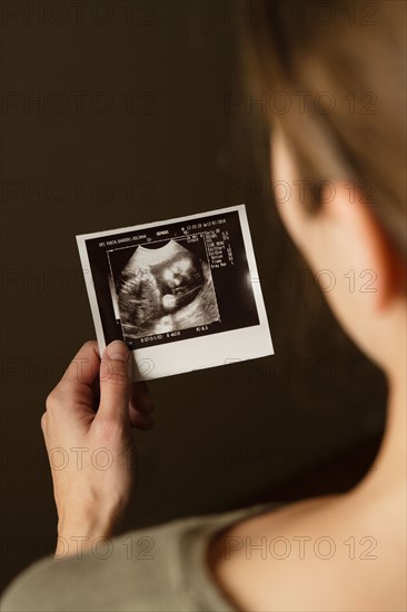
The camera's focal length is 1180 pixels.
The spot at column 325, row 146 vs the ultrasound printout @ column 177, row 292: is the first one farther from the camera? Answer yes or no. No
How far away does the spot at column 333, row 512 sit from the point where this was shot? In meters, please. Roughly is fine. Around 0.51 m
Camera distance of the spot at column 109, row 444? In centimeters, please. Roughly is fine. Around 68 cm
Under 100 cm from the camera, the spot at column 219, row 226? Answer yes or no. Yes
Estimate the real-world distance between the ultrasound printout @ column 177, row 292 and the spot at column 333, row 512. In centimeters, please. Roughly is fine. Around 27 cm
